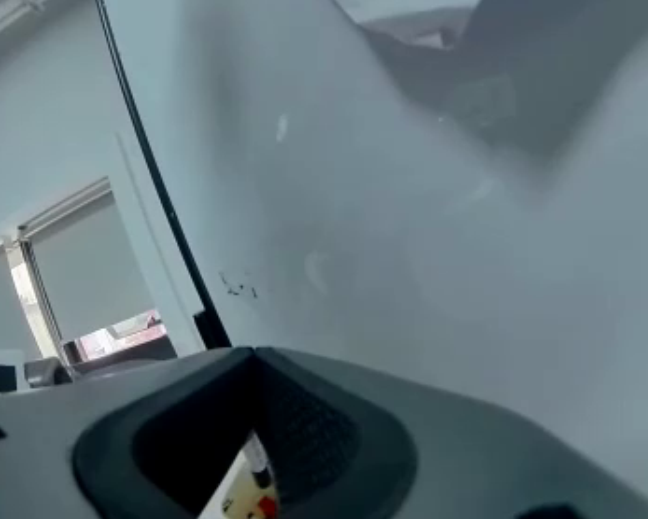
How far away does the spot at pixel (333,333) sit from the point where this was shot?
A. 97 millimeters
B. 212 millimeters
B.
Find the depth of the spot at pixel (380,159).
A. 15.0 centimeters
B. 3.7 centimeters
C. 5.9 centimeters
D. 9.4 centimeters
A.
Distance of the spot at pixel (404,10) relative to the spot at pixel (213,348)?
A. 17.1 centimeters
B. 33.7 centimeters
B.
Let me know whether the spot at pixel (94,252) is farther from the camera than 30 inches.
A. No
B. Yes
B.
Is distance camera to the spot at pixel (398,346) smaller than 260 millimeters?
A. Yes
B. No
A.
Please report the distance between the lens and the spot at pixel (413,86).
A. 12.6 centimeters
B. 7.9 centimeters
A.
